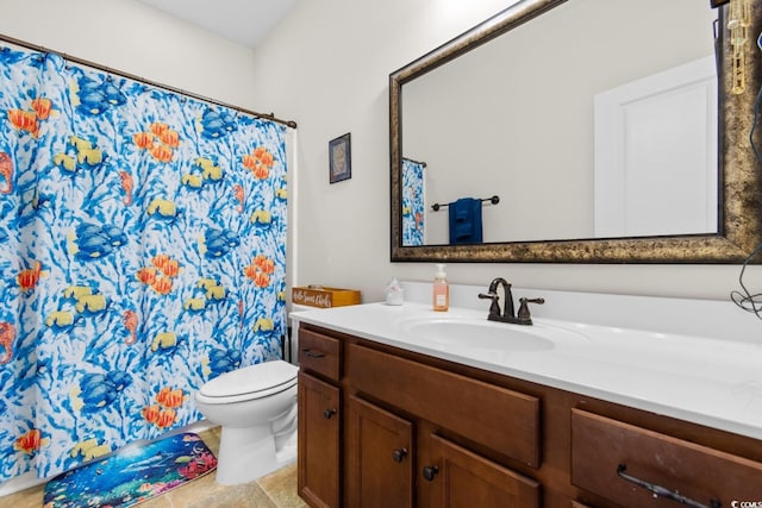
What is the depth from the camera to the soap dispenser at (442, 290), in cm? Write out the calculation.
Edges: (441, 264), (440, 311)
True size across the view: about 18.7 cm
Size in pixels = sqrt((441 - 440)^2 + (311 - 264)^2) = 47 px
Focal length: about 340 px
Depth = focal length * true size / size in pixels = 340 * 18.7 / 47 = 135.3 cm
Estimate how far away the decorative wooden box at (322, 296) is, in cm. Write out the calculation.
Edges: (291, 295), (361, 300)
True size across the view: about 37.0 cm
Size in pixels = sqrt((361 - 291)^2 + (300 - 295)^2) = 70 px
Depth = focal length * true size / size in pixels = 340 * 37.0 / 70 = 179.7 cm
